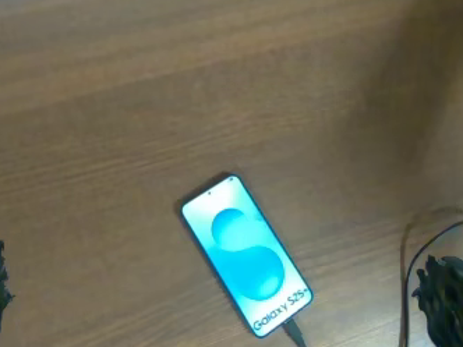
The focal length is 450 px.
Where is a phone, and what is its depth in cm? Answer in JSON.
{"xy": [254, 266], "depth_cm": 47.7}
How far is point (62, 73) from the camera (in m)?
0.516
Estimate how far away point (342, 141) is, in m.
0.545
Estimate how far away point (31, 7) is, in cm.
53.3
